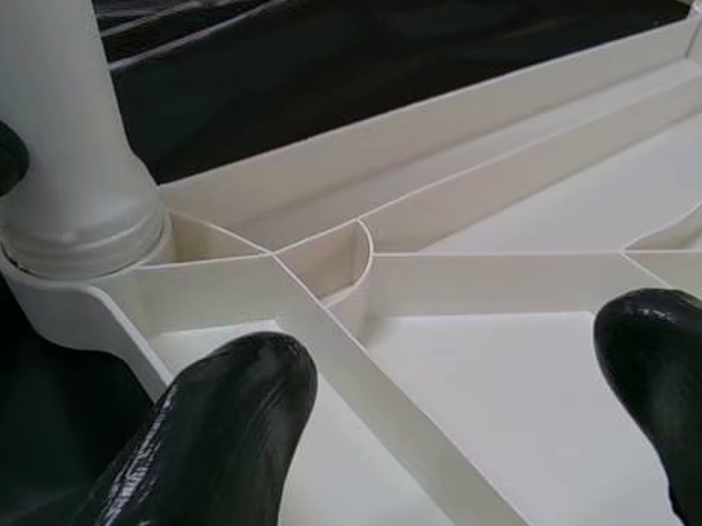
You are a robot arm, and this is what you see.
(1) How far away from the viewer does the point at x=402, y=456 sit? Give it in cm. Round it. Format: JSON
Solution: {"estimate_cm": 17}
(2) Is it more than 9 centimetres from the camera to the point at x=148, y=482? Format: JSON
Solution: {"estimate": false}
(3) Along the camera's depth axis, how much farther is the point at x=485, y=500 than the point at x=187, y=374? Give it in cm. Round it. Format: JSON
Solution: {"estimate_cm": 7}
